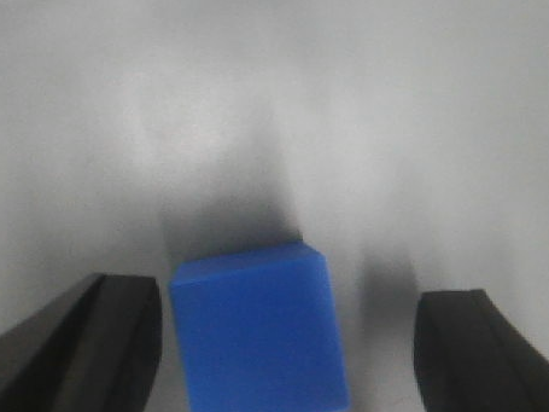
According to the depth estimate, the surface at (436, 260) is 168 millimeters from the camera.
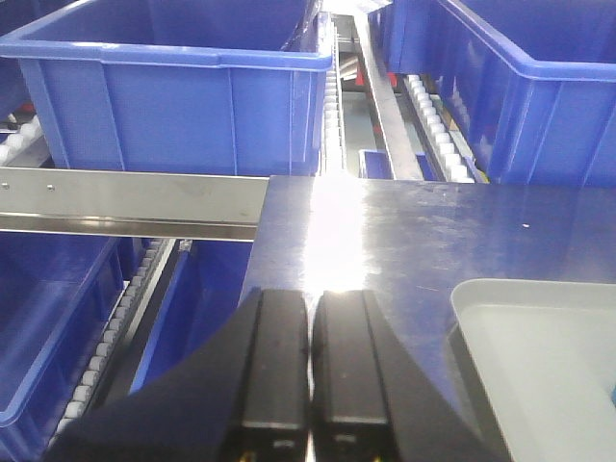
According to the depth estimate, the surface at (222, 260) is 1112 millimeters from the camera.
